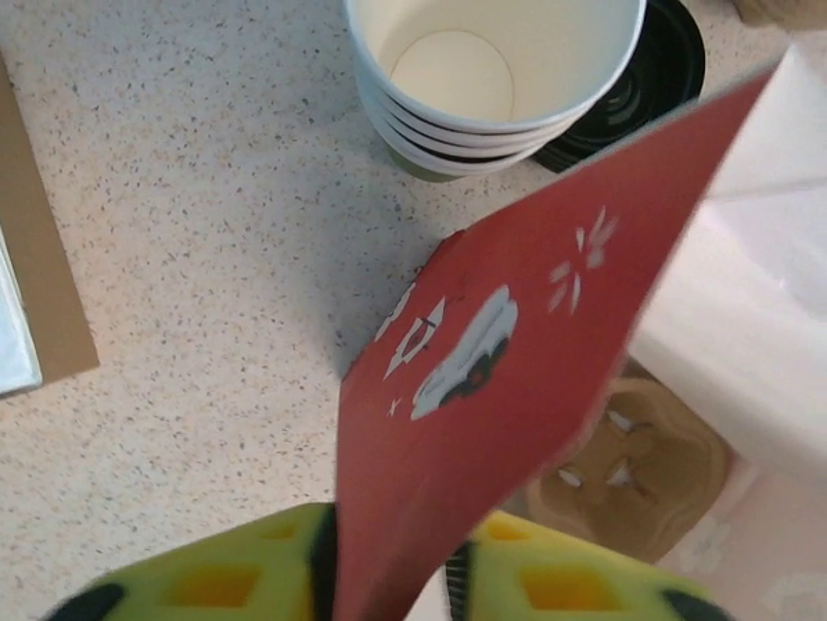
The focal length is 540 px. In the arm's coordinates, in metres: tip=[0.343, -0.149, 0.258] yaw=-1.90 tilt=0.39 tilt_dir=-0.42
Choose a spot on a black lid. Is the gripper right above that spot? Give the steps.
Black lid: at (662, 76)
Spot straight below the gripper: (391, 530)
Offset right in the image ≈ 0.146 m
Offset up in the image ≈ 0.150 m
Image right, in the arm's axes = (cos(yaw), sin(yaw)) = (cos(-1.90), sin(-1.90)) = (-0.323, -0.946)
Image up, in the arm's axes = (-sin(yaw), cos(yaw)) = (0.946, -0.323)
Move = offset right × image right + offset up × image up = 0.146 × (-0.323, -0.946) + 0.150 × (0.946, -0.323) = (0.095, -0.187) m
Target = tip + move = (0.343, -0.149) + (0.095, -0.187) = (0.438, -0.336) m
Distance to move = √(0.095² + (-0.187)²) = 0.210 m
Lined up (within 0.02 m)? 0.210 ≥ 0.02, so no
